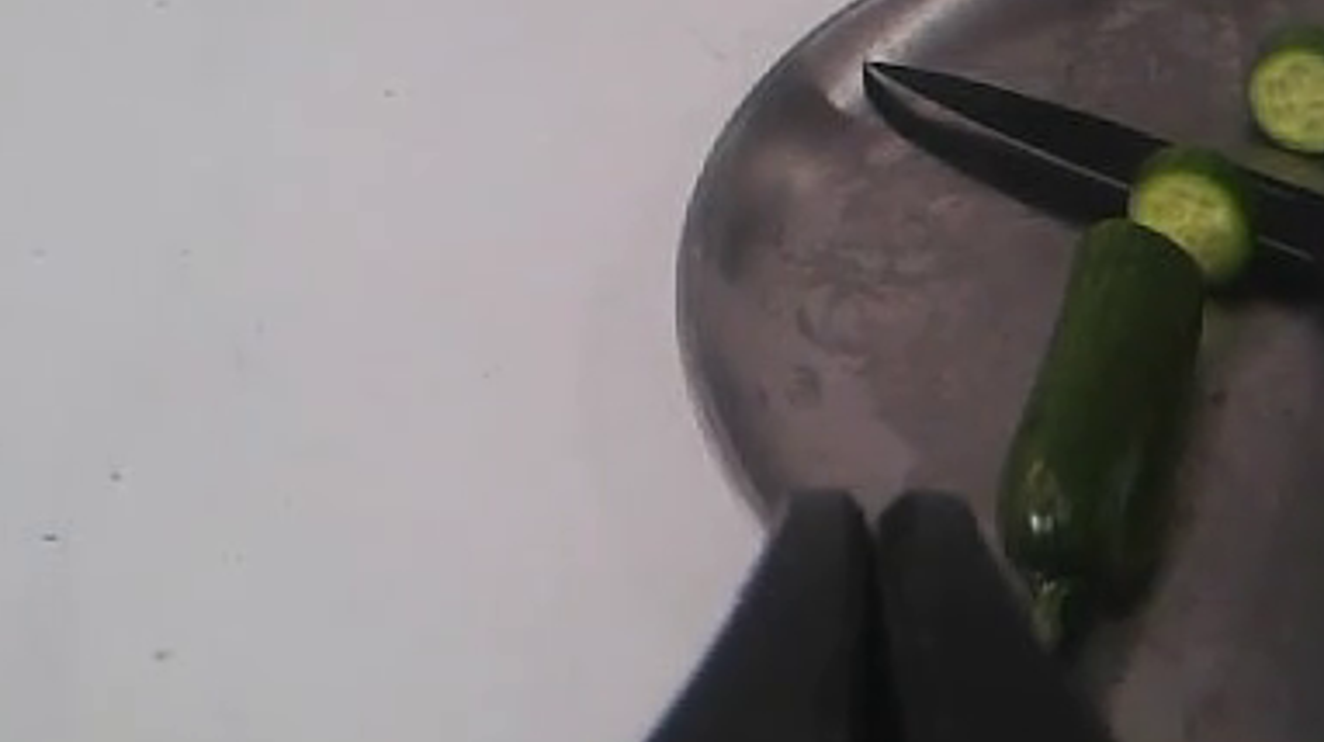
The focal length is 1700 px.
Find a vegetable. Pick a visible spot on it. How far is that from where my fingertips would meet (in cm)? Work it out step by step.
Where the fingertips would meet: pixel (873, 618), depth ~ 12.0 cm
Vegetable: pixel (1107, 403), depth ~ 29.2 cm
Forward = object depth - fingertip depth = 29.2 - 12.0 = 17.2 cm
Right of the fingertips ~ 4.2 cm
Down from the fingertips ~ 0.9 cm
Distance = sqrt(forward**2 + right**2 + down**2) = sqrt(17.2**2 + 4.2**2 + 0.9**2) = 17.7 cm
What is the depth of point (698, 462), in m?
0.32
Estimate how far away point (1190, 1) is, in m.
0.41
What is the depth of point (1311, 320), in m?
0.33
